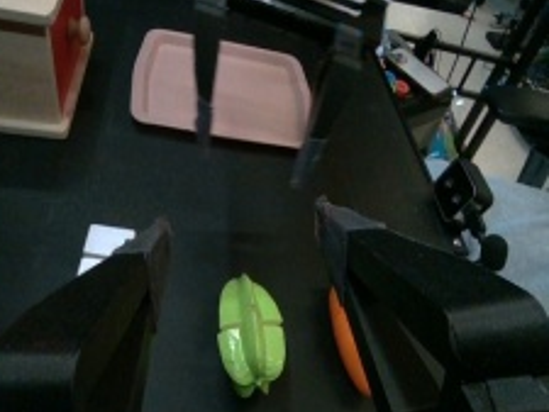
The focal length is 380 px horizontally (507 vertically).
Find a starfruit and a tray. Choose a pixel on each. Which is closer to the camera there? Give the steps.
Starfruit: at (250, 337), depth ≈ 26.8 cm
Tray: at (262, 96), depth ≈ 48.7 cm
Comparison: 26.8 < 48.7
Closer: starfruit
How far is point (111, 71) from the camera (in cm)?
46.3
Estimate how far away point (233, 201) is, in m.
0.386
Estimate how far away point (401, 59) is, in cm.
90.9
